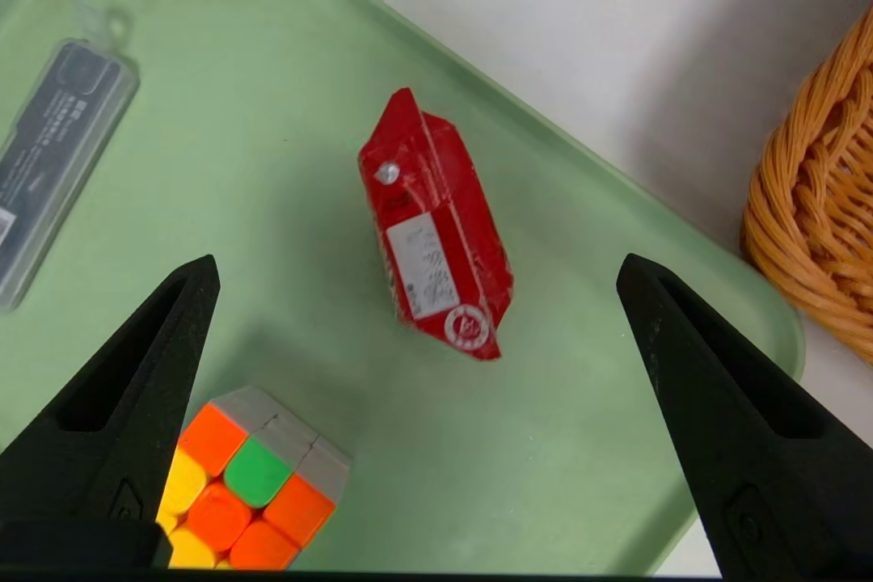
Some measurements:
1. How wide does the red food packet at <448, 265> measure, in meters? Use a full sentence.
A grasp on the red food packet at <448, 265> requires a jaw opening of about 0.031 m.
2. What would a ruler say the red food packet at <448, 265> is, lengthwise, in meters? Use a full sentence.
Along its longest axis, the red food packet at <448, 265> measures 0.076 m.
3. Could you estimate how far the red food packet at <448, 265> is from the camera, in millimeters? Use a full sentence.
The estimated depth of the red food packet at <448, 265> from the camera is 137 mm.
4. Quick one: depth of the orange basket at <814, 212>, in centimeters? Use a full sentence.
In camera coordinates, the orange basket at <814, 212> has a depth of 13.7 cm.
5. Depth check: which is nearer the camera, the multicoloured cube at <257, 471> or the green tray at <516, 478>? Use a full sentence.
Between the multicoloured cube at <257, 471> and the green tray at <516, 478>, the lens is nearest to the multicoloured cube.
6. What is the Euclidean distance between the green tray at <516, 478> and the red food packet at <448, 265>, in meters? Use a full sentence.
The distance of the green tray at <516, 478> from the red food packet at <448, 265> is about 0.123 m.
